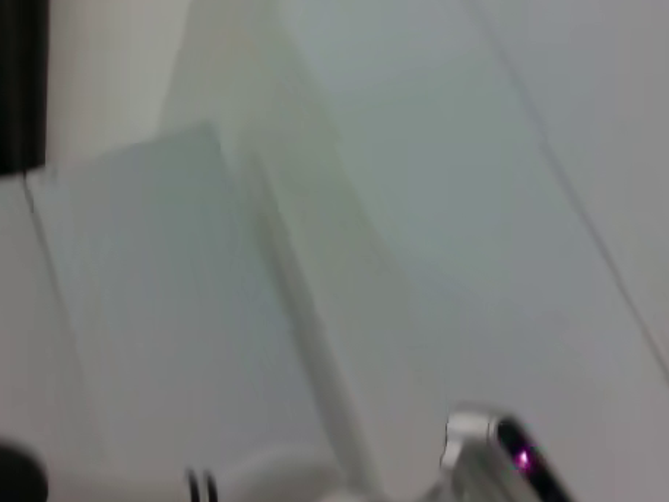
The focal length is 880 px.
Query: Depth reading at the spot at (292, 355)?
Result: 155.7 centimeters.
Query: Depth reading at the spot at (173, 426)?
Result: 151.9 centimeters.
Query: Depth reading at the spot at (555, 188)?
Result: 84.7 centimeters.
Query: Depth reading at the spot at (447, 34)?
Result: 92.5 centimeters.
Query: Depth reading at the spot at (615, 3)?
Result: 72.4 centimeters.
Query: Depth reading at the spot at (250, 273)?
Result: 158.8 centimeters.
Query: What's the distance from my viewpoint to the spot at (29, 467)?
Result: 55.4 centimeters.
